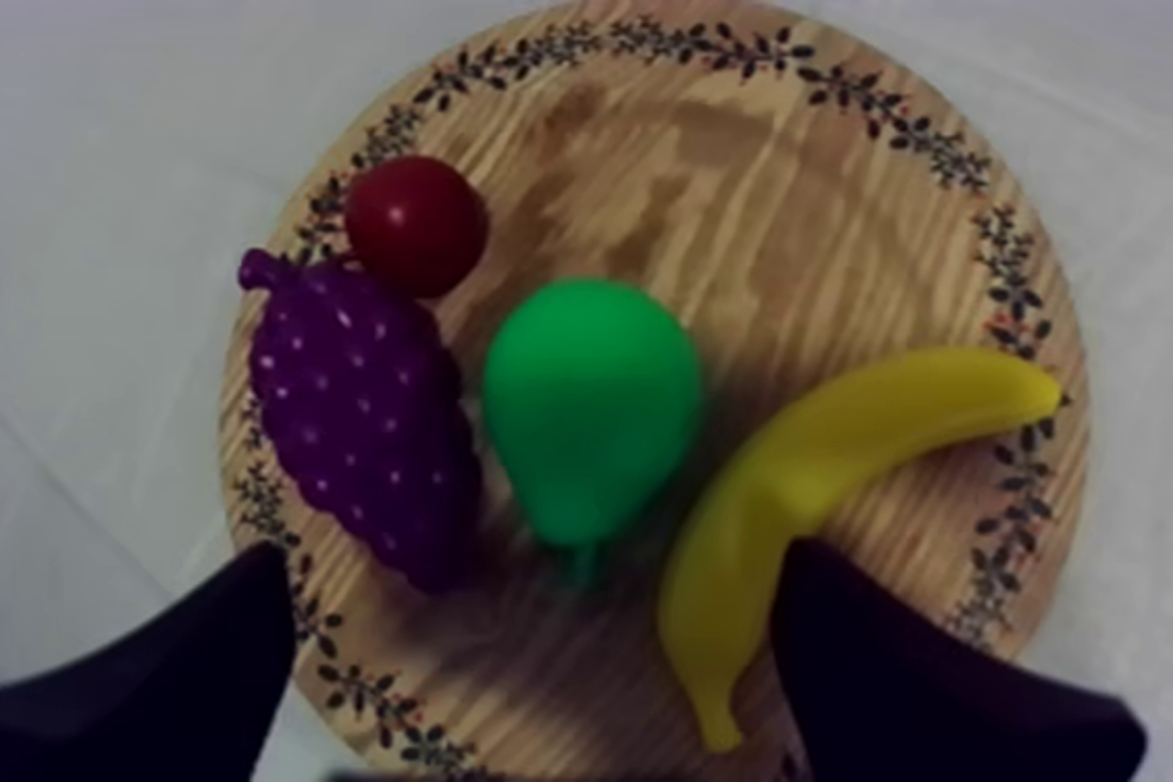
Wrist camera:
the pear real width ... 6.8 centimeters
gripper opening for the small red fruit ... 5.2 centimeters
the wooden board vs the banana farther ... the wooden board
